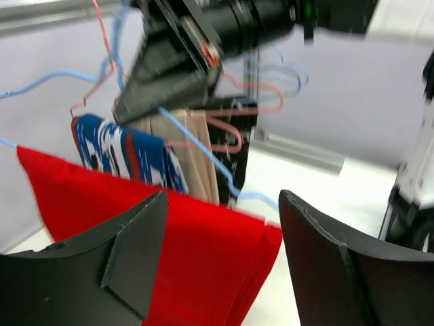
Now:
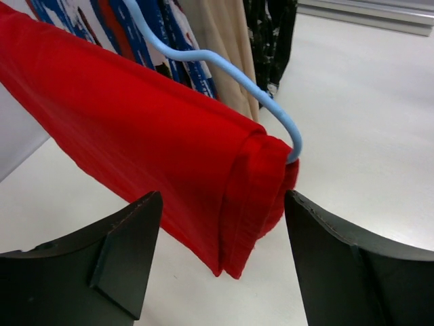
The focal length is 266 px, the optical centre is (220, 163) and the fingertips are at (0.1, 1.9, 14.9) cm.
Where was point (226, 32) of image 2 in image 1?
[202, 170]
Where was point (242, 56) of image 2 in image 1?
[210, 183]
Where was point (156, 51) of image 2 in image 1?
[156, 176]
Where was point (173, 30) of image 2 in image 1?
[169, 166]
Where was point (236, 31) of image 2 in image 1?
[207, 168]
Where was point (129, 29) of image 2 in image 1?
[142, 163]
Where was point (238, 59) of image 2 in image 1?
[208, 184]
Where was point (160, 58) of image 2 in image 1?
[158, 180]
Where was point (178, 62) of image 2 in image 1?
[169, 183]
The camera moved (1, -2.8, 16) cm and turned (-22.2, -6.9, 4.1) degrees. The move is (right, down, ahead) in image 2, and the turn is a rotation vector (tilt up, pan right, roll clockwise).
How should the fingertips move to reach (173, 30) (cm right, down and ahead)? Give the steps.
In image 1: (169, 166)
Lens distortion: small
Without the rotation = (169, 166) rotated by (22.2, 6.9, -4.1) degrees = (196, 62)
Disparity in y = 62 - 30 = 32 px
Pixels from centre = 62 - 163 = -101 px
Depth = (focal length × move down - pixels from centre × move ahead) / disparity = (266 × (-2.8) - (-101) × 16) / 32 = (-744.8 - (-1616)) / 32 = 871.2 / 32 = 27.2 cm
Right of the camera = (x - centre x) × depth / focal length = (173 - 220) × 27.2 / 266 = -4.8 cm
Down from the camera = (y - centre y) × depth / focal length = (30 - 163) × 27.2 / 266 = -13.6 cm
Offset = (right, down, depth) - fingertips = (-4.8, -13.6, 27.2) - (0.1, 1.9, 14.9) = (-4.9, -15.5, 12.3) cm
Is that point where the fingertips would close? no
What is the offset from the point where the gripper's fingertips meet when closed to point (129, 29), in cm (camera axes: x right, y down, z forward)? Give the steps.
In image 1: (142, 163)
Lens distortion: small
Without the rotation = (142, 163) rotated by (22.2, 6.9, -4.1) degrees = (168, 61)
Disparity in x = 168 - 129 = 39 px
Pixels from centre = 168 - 220 = -52 px
Depth = (focal length × move right - pixels from centre × move ahead) / disparity = (266 × 1 - (-52) × 16) / 39 = (266 - (-832)) / 39 = 1098 / 39 = 28.2 cm
Right of the camera ≈ -9.7 cm
Down from the camera ≈ -14.4 cm
Offset = (right, down, depth) - fingertips = (-9.7, -14.4, 28.2) - (0.1, 1.9, 14.9) = (-9.8, -16.3, 13.3) cm
Is that point where the fingertips would close? no
